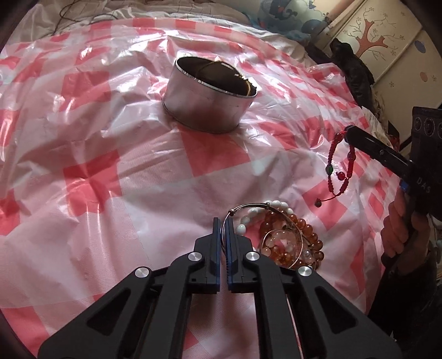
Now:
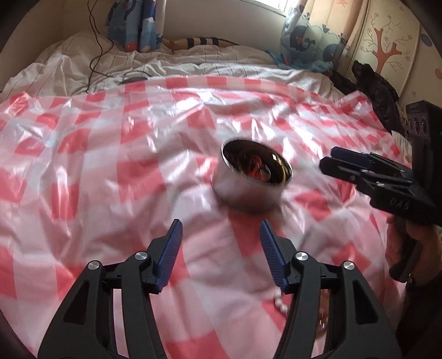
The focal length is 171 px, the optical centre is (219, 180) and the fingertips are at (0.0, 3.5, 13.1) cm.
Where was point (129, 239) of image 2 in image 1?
[59, 152]
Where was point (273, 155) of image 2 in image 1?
[235, 74]
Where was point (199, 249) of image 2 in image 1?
[138, 160]
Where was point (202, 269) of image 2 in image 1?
[139, 185]
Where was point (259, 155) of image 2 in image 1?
[220, 76]
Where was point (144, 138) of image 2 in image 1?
[99, 56]
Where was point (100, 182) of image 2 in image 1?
[43, 94]
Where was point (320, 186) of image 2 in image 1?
[287, 121]
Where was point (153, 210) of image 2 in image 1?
[92, 119]
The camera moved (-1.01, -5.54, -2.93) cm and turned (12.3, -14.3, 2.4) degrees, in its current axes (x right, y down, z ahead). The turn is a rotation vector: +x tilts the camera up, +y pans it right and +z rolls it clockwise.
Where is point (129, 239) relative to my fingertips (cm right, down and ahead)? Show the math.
In image 1: (59, 152)
Lens distortion: too large to triangulate
Depth ≈ 15.0 cm
Right of the camera ≈ -9.3 cm
Down from the camera ≈ 6.1 cm
From the fingertips = (right, down, depth) - fingertips = (-9.3, 6.1, 15.0) - (0.0, 3.5, 13.1) = (-9.3, 2.6, 1.9) cm
Between the fingers? no
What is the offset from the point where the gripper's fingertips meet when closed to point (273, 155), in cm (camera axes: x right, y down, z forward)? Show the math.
In image 1: (235, 74)
Lens distortion: too large to triangulate
Depth ≈ 23.6 cm
Right of the camera ≈ 7.8 cm
Down from the camera ≈ -3.6 cm
From the fingertips = (right, down, depth) - fingertips = (7.8, -3.6, 23.6) - (0.0, 3.5, 13.1) = (7.8, -7.1, 10.5) cm
Between the fingers? no
